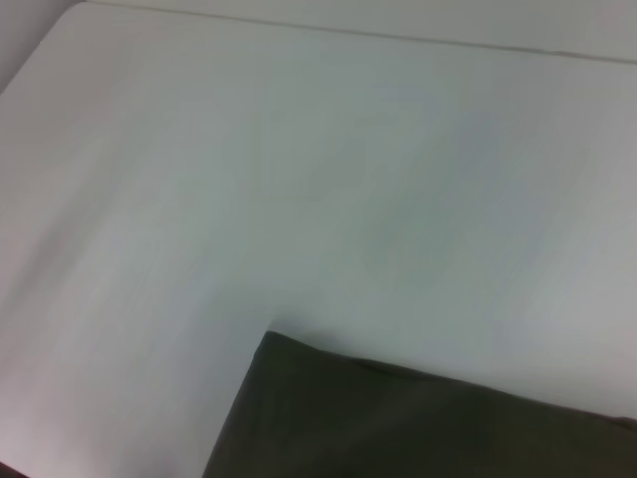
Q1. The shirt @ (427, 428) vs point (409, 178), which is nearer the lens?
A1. The shirt @ (427, 428).

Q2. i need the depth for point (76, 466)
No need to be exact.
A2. ~456 mm.

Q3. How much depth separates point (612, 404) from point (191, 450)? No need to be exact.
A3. ~89 mm.

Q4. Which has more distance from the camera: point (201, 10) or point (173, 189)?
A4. Point (201, 10).

